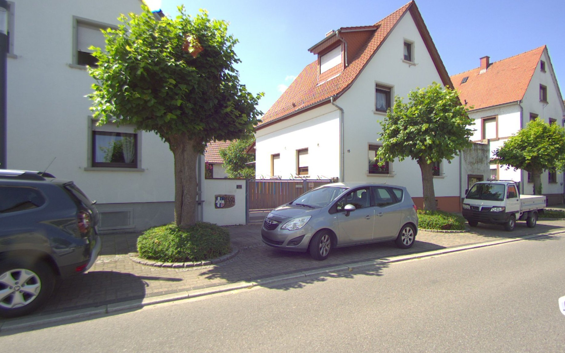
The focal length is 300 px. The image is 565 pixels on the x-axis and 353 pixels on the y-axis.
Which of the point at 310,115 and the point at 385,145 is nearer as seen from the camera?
the point at 385,145

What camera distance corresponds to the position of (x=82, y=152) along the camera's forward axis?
843 centimetres

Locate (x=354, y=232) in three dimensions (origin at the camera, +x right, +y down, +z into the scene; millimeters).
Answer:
(1641, 1227, 6781)

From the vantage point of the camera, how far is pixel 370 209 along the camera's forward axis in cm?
683

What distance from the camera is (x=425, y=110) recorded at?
10148 mm

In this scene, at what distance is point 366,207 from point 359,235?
2.10 feet

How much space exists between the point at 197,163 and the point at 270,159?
9300mm

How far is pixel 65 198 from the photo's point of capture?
3883mm

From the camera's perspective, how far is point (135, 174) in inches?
356

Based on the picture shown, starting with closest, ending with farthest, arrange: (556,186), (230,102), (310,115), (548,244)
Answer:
1. (230,102)
2. (548,244)
3. (310,115)
4. (556,186)

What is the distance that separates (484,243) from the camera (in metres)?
8.15

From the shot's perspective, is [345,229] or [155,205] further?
[155,205]

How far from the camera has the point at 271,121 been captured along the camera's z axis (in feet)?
59.4

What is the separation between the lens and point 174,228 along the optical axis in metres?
6.29

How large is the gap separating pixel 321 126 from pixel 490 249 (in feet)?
28.0

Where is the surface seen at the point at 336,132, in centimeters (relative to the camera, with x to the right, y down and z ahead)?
(239, -184, 1321)

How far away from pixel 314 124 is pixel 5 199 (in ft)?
40.0

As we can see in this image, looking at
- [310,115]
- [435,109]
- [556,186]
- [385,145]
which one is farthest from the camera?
[556,186]

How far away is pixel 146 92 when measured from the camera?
5338 millimetres

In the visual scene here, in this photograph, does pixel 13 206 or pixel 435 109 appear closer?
pixel 13 206

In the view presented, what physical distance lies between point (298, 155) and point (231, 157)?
15.7m

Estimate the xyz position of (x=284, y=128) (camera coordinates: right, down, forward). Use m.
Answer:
(0.12, -2.63, 17.08)

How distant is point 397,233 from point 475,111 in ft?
71.5
